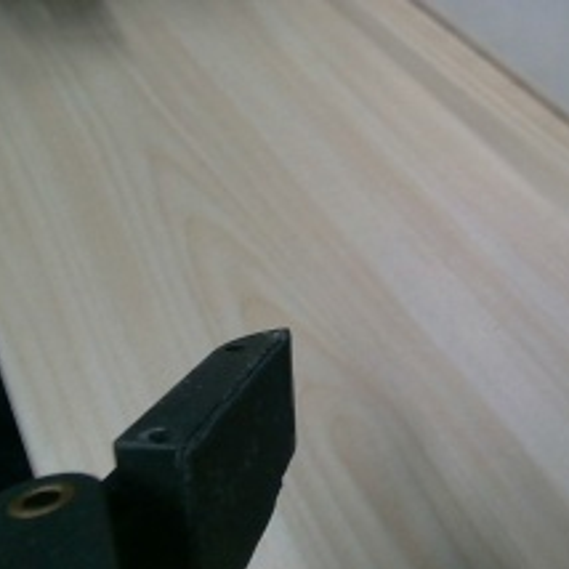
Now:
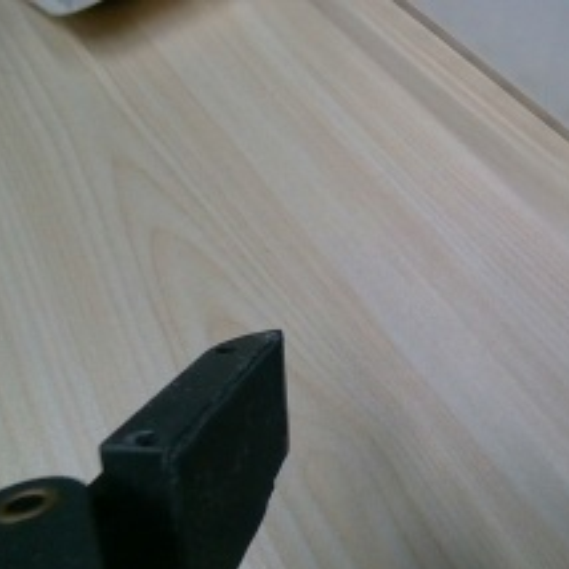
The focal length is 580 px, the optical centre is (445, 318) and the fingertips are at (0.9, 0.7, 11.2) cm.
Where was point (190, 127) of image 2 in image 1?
[220, 123]
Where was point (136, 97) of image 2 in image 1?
[170, 96]
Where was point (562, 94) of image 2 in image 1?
out of view
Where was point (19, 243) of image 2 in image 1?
[67, 232]
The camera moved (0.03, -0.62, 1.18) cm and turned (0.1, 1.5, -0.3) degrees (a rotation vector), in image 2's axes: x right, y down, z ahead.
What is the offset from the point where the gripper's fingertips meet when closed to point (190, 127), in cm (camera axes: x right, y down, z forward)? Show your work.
Match in image 1: (220, 123)
Lens distortion: small
Without the rotation = (220, 123) rotated by (-0.1, -1.5, 0.3) degrees = (204, 121)
Shift in x = 204 - 190 = 14 px
Pixels from centre = 204 - 445 = -241 px
Depth = (focal length * move right - pixels from centre * move ahead) / shift = (580 * 0.03 - (-241) * 1.18) / 14 = (17.4 - (-284.38)) / 14 = 301.78 / 14 = 21.6 cm
Right of the camera ≈ -9.6 cm
Down from the camera ≈ -7.2 cm
Offset = (right, down, depth) - fingertips = (-9.6, -7.2, 21.6) - (0.9, 0.7, 11.2) = (-10.5, -7.9, 10.4) cm
If I closed now, would that point be between the fingertips? no
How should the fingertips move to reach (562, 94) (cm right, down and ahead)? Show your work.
Match in image 1: out of view, so can't triangulate
Depth ≈ 19.1 cm
Right of the camera = (x - centre x) * depth / focal length = (562 - 445) * 19.1 / 580 = 3.9 cm
Down from the camera = (y - centre y) * depth / focal length = (94 - 318) * 19.1 / 580 = -7.4 cm
Offset = (right, down, depth) - fingertips = (3.9, -7.4, 19.1) - (0.9, 0.7, 11.2) = (3.0, -8.1, 7.9) cm
If I closed now, would that point be between the fingertips? no
